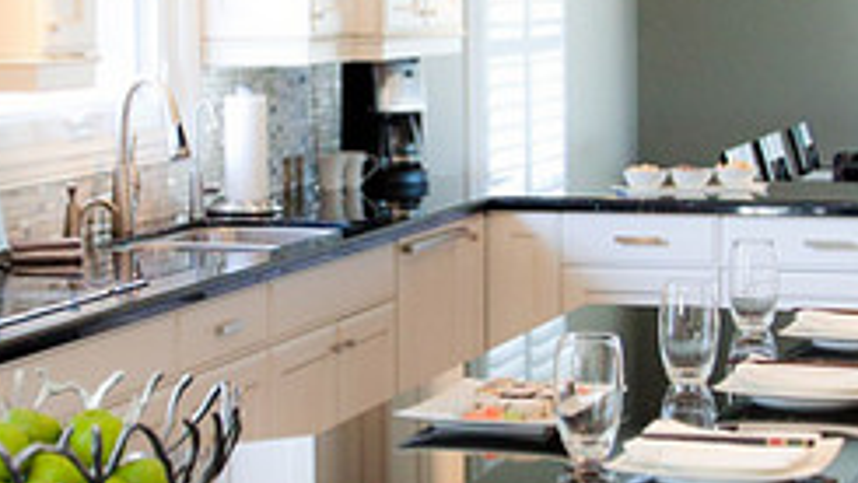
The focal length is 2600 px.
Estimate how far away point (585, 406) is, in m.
3.13
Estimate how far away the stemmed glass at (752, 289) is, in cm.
396.5
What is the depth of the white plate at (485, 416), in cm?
359.8
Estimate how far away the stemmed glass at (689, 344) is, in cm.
356.6
